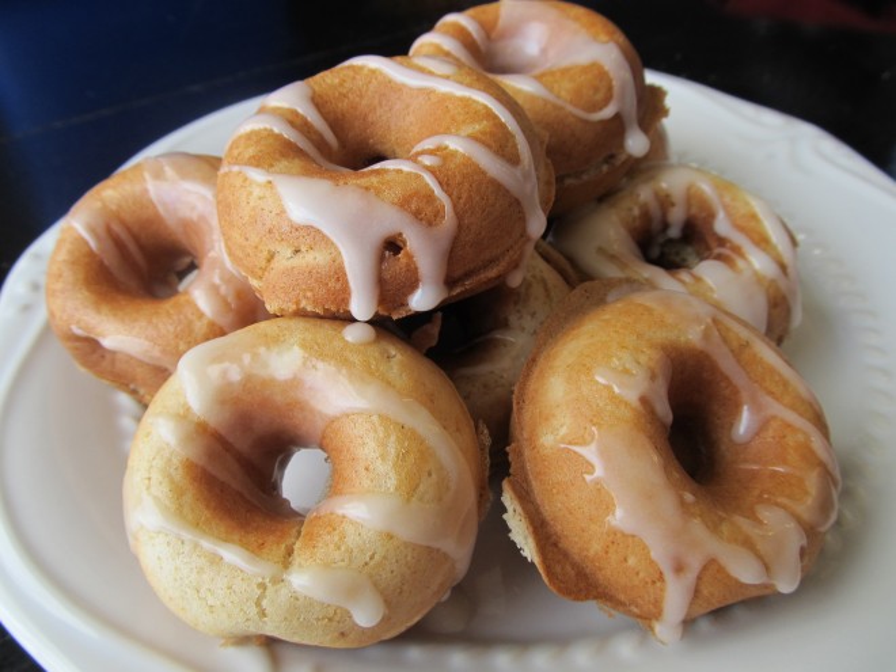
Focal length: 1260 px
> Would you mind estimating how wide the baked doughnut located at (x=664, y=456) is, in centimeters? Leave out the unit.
7.2
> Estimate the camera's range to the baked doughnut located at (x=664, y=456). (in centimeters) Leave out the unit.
25.3
